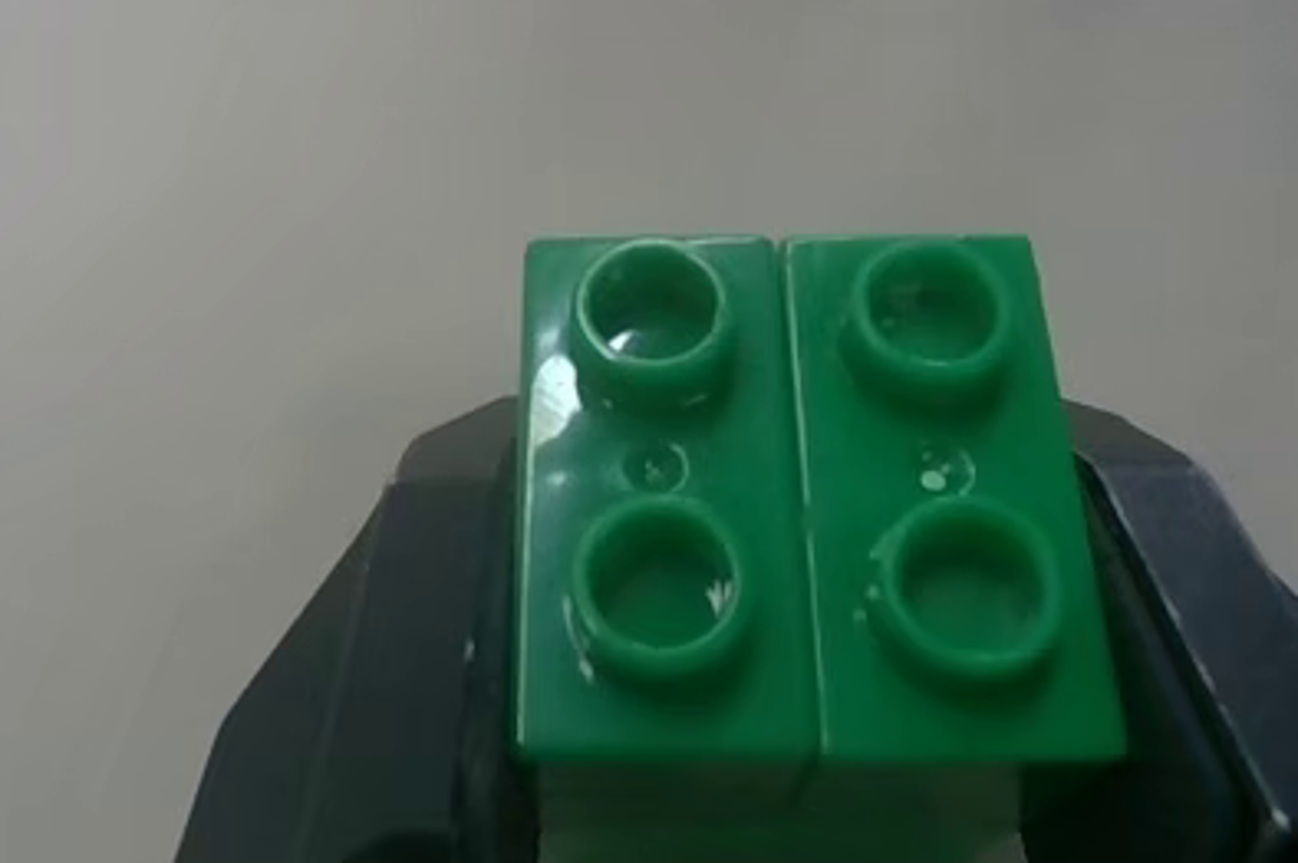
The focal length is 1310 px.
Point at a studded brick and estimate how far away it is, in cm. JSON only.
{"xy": [815, 502], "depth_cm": 7.3}
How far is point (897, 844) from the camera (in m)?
0.085
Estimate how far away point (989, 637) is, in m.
0.069
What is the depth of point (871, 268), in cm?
7.8
